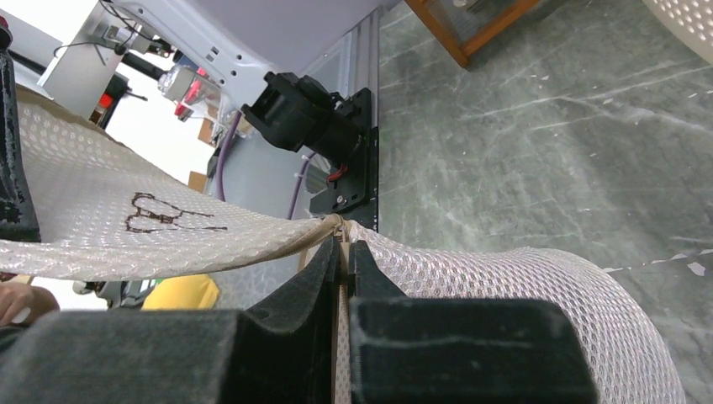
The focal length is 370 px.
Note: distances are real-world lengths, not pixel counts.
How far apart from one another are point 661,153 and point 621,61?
9.6cm

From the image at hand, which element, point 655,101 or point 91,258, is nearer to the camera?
point 91,258

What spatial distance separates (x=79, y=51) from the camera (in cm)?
78.6

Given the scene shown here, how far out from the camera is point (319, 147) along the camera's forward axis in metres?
0.47

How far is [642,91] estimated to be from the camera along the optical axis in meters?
0.28

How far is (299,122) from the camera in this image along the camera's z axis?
1.389ft

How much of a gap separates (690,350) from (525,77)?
26.2 cm

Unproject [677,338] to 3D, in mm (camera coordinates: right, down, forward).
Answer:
(184, 81, 212)

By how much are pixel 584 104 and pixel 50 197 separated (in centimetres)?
36.0

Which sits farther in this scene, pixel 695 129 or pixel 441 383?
pixel 695 129

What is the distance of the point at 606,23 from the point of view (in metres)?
0.33

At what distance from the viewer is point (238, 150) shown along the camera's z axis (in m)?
0.85

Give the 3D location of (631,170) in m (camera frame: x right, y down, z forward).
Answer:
(0.196, -0.022, 0.264)

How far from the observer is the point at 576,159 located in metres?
0.29

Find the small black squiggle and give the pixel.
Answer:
[165,216]

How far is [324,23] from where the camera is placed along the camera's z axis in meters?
0.68

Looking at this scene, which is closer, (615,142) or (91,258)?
(91,258)

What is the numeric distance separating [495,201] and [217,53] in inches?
13.16
